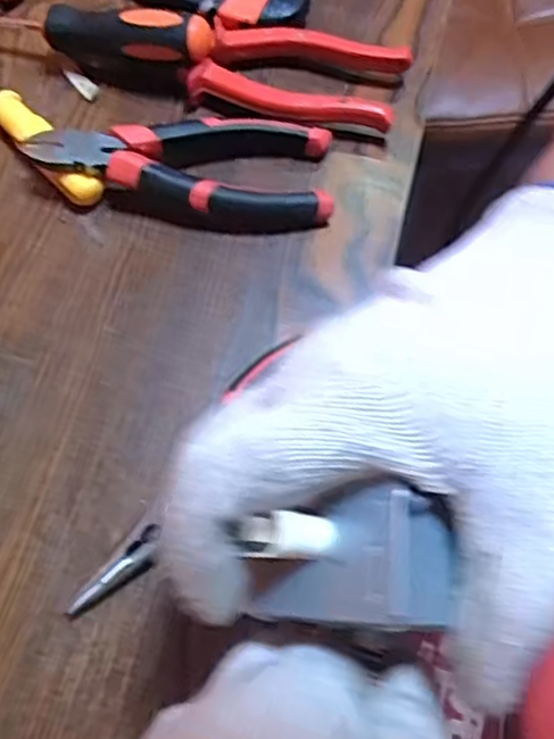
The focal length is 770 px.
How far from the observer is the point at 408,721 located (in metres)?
0.218

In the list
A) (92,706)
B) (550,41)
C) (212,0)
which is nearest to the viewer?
(92,706)

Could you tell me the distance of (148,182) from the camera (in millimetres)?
384

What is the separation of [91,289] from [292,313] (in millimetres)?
103

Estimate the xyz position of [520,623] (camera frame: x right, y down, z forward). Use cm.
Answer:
(6.5, 6.7, 20.7)

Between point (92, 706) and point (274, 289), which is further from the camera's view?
point (274, 289)

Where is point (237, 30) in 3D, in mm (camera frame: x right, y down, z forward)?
(-22, -192, 422)

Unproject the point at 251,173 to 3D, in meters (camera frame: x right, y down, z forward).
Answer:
(-0.014, -0.109, 0.418)

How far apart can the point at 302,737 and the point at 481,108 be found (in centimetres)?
70.8

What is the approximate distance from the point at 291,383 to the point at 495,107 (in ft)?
2.092

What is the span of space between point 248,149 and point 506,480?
26.8 cm

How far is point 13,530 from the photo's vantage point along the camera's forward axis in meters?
0.352

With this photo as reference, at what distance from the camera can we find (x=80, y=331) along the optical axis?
1.259ft

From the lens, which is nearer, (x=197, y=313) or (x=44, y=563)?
(x=44, y=563)

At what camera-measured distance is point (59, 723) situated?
0.326m

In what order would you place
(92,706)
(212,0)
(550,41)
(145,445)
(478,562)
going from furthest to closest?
1. (550,41)
2. (212,0)
3. (145,445)
4. (92,706)
5. (478,562)

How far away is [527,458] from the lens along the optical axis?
0.681 ft

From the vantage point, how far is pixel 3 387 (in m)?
0.374

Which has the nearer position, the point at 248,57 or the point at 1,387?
the point at 1,387

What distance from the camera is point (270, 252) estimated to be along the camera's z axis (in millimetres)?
398

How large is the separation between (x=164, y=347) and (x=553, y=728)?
0.232m

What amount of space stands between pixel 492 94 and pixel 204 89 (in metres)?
0.445

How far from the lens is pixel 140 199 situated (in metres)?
0.406
